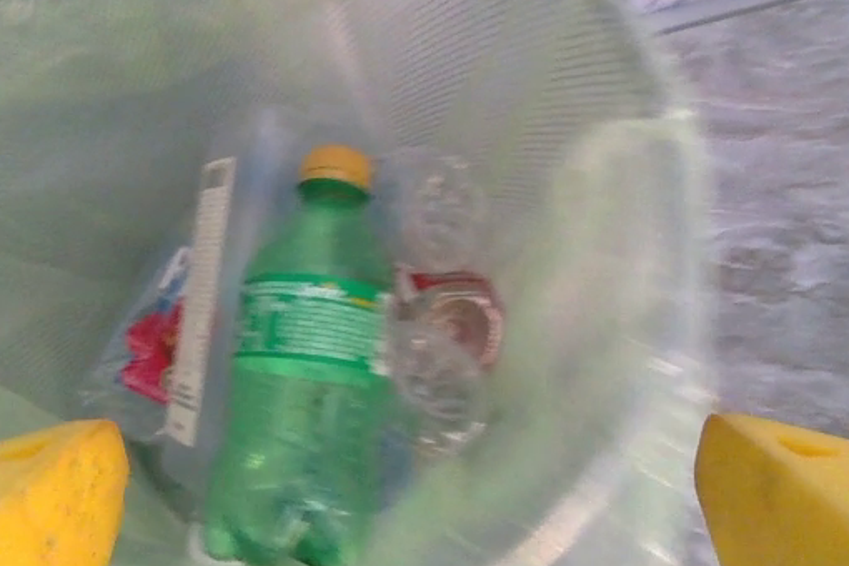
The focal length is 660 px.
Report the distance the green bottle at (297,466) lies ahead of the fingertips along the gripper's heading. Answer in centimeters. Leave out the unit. 9.2
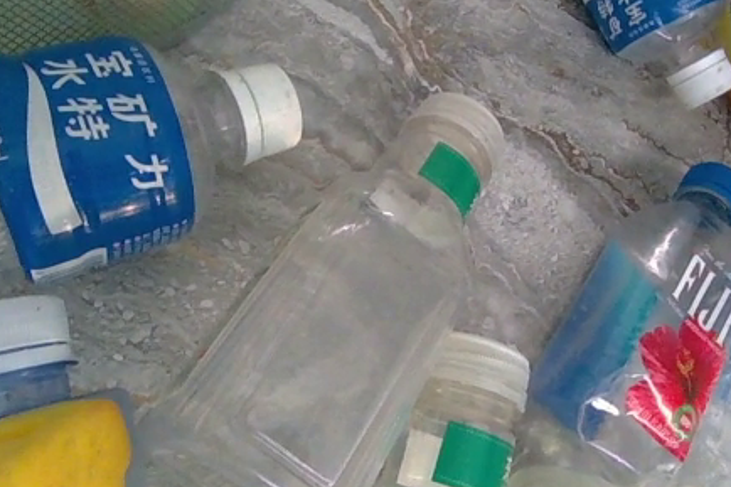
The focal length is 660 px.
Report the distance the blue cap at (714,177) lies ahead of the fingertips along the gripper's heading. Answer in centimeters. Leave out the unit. 21.7
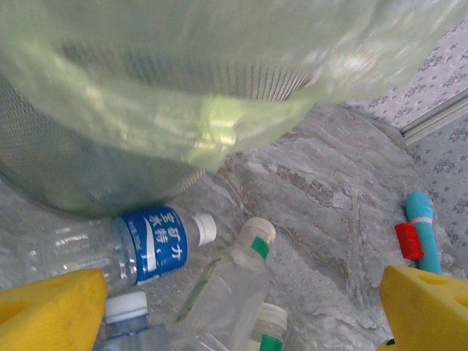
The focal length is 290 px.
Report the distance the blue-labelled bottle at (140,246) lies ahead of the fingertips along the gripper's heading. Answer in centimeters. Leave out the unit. 11.1
